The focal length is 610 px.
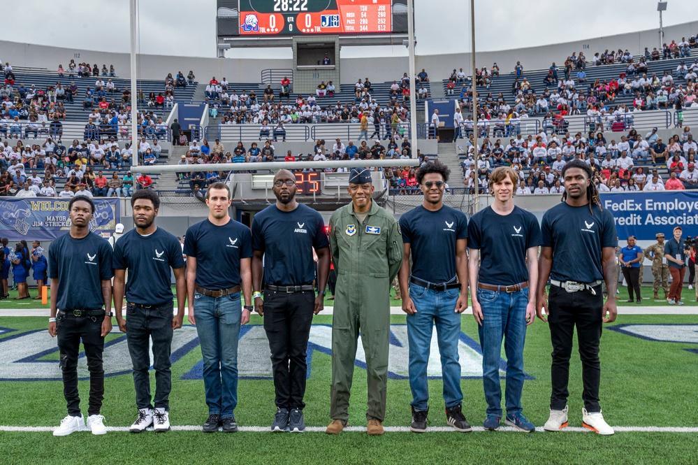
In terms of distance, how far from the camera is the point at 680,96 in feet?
83.6

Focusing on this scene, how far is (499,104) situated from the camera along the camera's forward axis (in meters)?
29.3

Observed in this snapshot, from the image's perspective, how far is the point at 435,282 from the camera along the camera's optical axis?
14.8 feet

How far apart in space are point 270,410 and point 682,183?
17887mm

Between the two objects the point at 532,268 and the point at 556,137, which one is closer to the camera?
the point at 532,268

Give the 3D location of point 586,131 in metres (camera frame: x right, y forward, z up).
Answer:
(10.08, 25.84, 4.27)

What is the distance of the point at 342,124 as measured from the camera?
27.3 metres

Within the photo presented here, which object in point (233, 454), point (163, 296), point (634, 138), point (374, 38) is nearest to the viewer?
point (233, 454)

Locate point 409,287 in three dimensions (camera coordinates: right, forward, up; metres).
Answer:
(0.46, 4.62, -0.42)

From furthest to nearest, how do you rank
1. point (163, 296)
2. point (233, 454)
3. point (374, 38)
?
point (374, 38) → point (163, 296) → point (233, 454)

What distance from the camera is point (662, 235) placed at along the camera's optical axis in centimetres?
1387

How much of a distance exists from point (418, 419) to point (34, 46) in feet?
118

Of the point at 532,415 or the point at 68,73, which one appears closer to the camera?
the point at 532,415

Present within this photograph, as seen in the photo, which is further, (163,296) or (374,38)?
(374,38)

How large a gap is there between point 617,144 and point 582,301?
21057mm

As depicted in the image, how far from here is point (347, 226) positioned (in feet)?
15.0

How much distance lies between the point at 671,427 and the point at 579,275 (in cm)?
124

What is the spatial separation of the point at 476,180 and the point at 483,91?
1459 centimetres

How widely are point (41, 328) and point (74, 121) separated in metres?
21.0

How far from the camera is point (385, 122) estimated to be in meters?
27.1

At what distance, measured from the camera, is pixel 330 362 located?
6.90 m

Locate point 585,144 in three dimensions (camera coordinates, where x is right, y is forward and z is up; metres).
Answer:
(9.04, 23.23, 3.36)

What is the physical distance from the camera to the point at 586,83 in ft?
101
